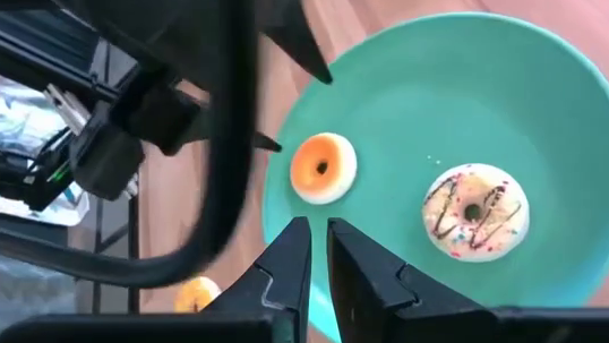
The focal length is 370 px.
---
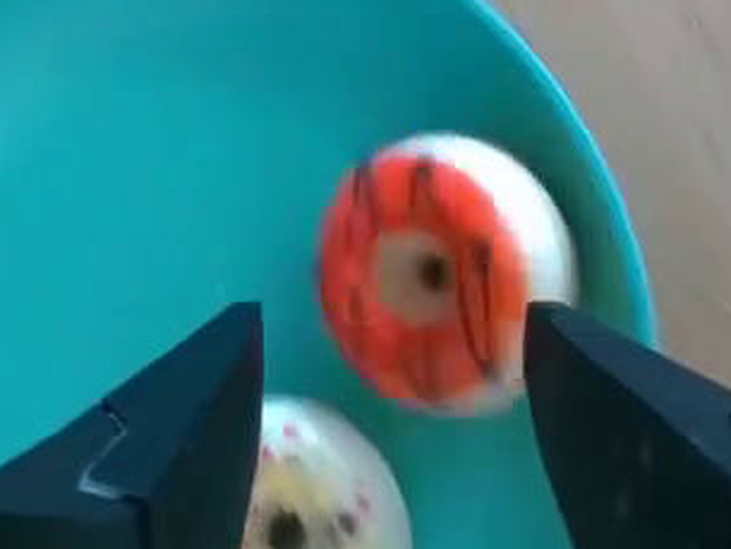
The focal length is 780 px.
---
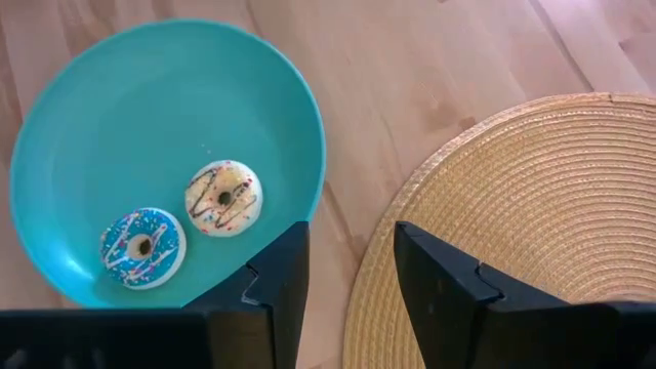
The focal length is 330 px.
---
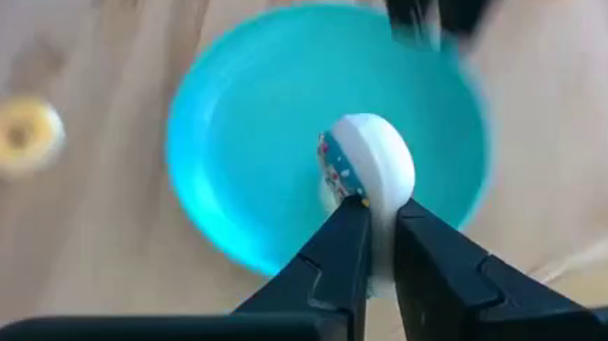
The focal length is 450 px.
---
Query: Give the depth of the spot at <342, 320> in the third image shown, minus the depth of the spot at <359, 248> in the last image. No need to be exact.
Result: 130 millimetres
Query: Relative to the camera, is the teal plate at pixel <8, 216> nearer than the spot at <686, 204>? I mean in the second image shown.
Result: No
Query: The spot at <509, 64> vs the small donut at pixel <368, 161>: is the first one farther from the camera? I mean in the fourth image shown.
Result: Yes
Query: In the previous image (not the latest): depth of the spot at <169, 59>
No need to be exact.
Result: 238 millimetres
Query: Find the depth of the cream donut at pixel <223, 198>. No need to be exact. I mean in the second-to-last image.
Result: 205 millimetres
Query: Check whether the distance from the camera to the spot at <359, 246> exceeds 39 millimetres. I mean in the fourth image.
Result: Yes
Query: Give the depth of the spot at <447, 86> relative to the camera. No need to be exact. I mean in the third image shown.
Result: 244 millimetres
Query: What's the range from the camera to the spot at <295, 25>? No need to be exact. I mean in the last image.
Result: 318 millimetres
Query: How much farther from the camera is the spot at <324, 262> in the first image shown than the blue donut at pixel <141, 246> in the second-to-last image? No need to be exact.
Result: 31 millimetres
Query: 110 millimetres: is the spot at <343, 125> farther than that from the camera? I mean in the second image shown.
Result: Yes
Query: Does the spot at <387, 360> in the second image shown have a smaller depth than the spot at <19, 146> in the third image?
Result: Yes
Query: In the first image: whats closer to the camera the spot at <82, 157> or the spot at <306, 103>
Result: The spot at <82, 157>
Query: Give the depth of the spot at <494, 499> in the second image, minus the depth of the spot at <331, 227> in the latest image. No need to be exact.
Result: 59 millimetres
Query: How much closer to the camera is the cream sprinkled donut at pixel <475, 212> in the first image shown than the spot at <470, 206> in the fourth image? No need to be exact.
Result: 68 millimetres
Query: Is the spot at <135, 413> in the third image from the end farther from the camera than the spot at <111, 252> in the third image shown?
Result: No
